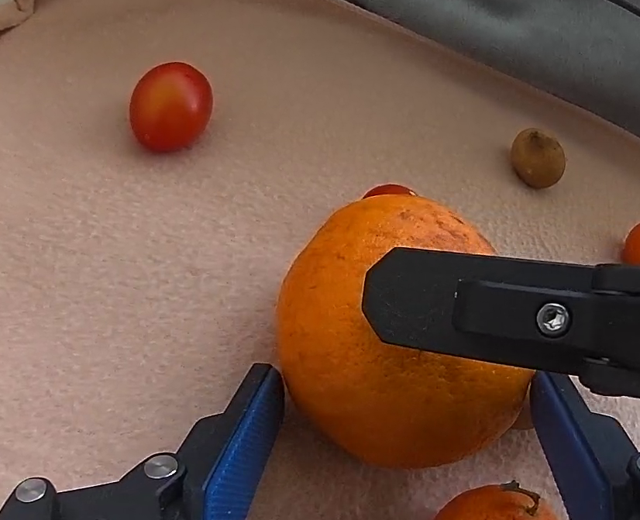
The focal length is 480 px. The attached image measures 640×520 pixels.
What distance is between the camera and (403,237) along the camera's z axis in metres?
0.111

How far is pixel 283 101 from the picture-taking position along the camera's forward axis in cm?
19.9

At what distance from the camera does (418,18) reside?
234mm

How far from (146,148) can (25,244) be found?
57 millimetres

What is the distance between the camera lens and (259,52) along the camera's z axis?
21.2cm

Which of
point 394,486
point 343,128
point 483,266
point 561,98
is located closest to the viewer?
point 483,266

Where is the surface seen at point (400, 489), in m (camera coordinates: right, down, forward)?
(0.021, 0.065, 0.123)

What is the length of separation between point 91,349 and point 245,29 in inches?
6.69

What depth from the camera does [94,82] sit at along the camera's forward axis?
0.174 metres

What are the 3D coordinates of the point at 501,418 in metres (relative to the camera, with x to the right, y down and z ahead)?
(0.041, 0.037, 0.101)

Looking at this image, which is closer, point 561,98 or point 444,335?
point 444,335

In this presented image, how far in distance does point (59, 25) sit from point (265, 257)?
0.518ft

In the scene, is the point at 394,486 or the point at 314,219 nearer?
the point at 394,486

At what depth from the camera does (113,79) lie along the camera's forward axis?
7.01 inches

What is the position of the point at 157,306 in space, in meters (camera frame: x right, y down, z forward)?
(-0.048, 0.014, 0.135)

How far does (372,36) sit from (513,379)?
207 millimetres

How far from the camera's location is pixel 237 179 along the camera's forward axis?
17.0 centimetres

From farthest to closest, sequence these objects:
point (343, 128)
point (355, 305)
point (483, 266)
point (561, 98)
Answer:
point (561, 98)
point (343, 128)
point (355, 305)
point (483, 266)

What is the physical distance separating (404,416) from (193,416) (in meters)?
0.058

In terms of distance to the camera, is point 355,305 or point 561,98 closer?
point 355,305

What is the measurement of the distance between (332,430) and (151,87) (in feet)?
0.417

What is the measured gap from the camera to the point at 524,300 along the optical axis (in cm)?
6.7

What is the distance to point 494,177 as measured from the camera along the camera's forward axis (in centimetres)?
21.2
